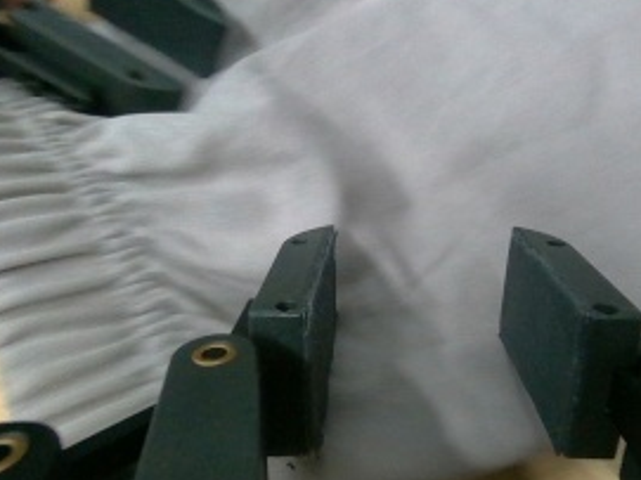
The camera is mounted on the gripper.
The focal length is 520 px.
Depth-wise, the spot at pixel <176, 176> exceeds the spot at pixel <564, 407> by three inches.
The spot at pixel <391, 225> sits five inches from the camera.
Of the spot at pixel <431, 268> and the spot at pixel <415, 164>, the camera is farther from the spot at pixel <415, 164>.
